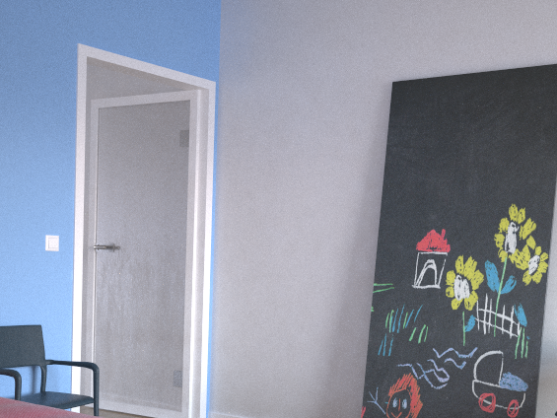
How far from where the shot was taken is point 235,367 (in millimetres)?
5335

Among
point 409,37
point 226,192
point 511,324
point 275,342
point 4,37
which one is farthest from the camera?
point 226,192

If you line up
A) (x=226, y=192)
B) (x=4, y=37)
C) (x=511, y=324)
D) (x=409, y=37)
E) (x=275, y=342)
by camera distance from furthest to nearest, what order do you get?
1. (x=226, y=192)
2. (x=275, y=342)
3. (x=409, y=37)
4. (x=4, y=37)
5. (x=511, y=324)

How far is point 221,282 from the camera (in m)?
5.45

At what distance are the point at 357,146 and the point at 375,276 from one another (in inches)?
30.0

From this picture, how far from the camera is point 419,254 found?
175 inches

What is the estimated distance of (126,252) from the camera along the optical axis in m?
5.80

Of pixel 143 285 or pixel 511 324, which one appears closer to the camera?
pixel 511 324

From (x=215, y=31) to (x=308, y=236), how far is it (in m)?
1.44

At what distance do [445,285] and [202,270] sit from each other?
67.6 inches

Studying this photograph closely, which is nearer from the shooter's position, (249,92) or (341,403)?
(341,403)

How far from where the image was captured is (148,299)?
5663 mm

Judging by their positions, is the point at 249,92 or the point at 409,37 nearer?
the point at 409,37

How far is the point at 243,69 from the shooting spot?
17.9 feet

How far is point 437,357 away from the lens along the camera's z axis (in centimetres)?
427

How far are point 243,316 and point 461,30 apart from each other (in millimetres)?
2087

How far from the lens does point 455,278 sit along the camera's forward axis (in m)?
4.28

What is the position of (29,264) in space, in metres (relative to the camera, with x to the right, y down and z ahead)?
(-1.25, 0.29, 4.47)

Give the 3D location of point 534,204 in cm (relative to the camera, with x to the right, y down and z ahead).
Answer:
(121, -2, 410)

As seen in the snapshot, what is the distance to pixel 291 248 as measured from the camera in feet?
16.8

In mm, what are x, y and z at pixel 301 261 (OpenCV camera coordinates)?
(132, 306, 5071)

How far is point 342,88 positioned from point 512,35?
3.34 feet

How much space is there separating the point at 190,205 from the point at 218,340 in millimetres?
856
